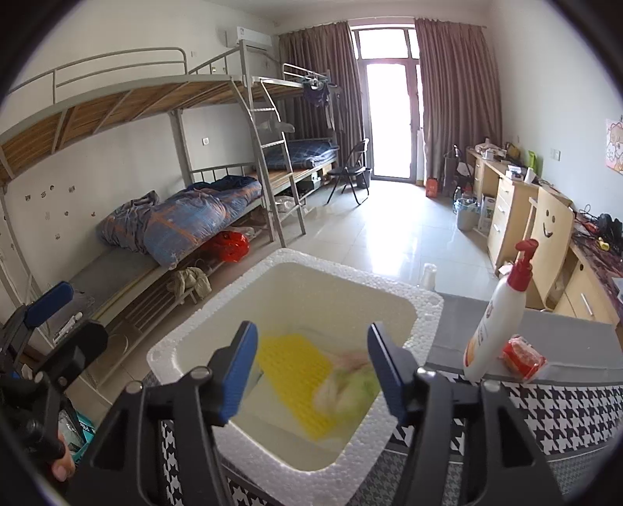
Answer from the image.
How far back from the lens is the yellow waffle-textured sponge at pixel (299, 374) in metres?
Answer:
Approximately 0.2 m.
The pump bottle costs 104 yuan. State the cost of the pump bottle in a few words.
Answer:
104 yuan
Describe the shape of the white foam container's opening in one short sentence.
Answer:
The opening is roughly rectangular with rounded corners.
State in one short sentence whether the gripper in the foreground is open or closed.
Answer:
The gripper is open.
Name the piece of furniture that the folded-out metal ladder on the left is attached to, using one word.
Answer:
Bunkbed
